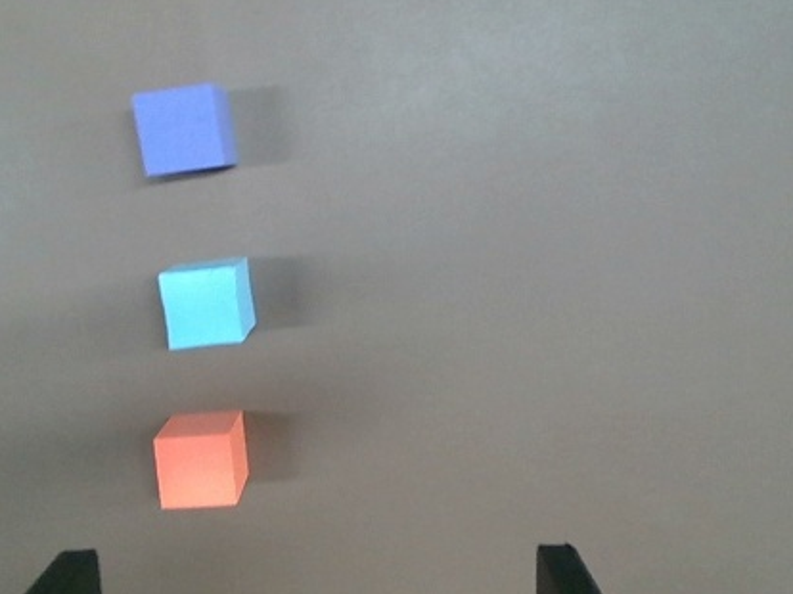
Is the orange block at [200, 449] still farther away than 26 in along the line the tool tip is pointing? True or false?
false
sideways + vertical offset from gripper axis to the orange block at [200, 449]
Move 11.9 cm left and 11.5 cm down.
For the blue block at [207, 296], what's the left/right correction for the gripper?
Close to 10.7 cm left.
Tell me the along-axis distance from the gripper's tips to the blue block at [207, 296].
I'd say 40.3 cm.
